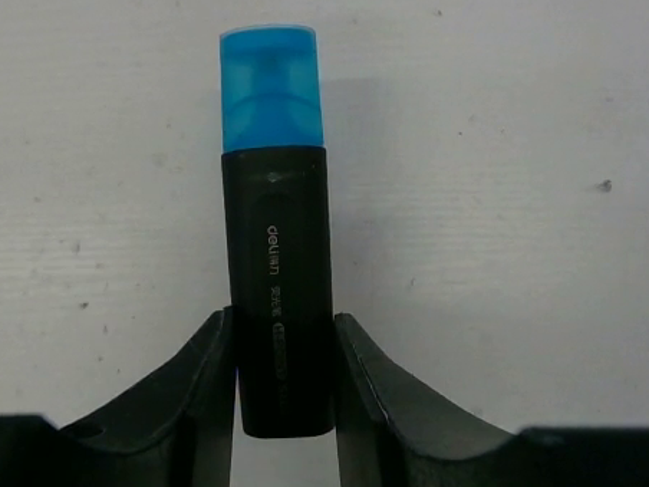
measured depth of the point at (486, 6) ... 195 millimeters
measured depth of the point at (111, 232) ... 192 millimeters
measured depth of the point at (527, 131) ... 193 millimeters
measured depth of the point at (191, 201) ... 193 millimeters
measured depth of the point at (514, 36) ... 194 millimeters
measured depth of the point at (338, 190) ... 192 millimeters
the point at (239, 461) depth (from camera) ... 188 millimeters
